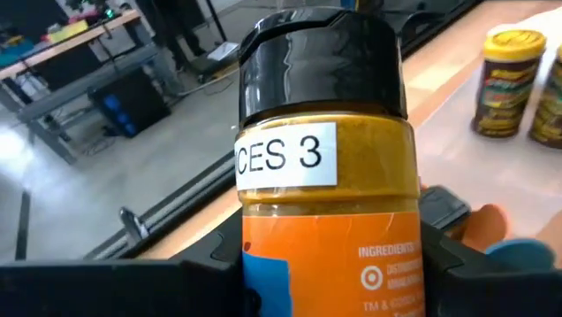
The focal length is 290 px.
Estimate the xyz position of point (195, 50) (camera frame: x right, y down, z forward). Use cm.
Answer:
(-99.6, -126.5, 336.0)

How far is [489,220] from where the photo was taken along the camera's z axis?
0.221m

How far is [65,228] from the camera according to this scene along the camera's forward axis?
1936 mm

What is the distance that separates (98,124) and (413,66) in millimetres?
3249

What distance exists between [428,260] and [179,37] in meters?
3.648

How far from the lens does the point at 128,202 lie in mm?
1939

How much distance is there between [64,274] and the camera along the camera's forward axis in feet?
0.115

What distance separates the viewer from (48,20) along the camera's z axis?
94.58 inches

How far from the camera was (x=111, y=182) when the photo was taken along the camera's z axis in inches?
86.30

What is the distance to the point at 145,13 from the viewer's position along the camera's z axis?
2800mm

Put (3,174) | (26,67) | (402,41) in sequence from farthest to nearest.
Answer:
(3,174), (26,67), (402,41)

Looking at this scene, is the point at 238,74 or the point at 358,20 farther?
the point at 238,74

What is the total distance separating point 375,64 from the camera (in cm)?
6.2

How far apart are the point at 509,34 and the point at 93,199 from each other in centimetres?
246.0

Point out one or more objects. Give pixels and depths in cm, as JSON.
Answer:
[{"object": "orange-labelled jar", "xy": [326, 176], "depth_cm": 5.4}]

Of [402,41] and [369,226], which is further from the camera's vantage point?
[402,41]

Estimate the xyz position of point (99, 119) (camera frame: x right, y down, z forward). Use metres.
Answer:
(-1.864, -0.403, 2.939)

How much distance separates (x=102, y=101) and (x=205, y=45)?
1493mm
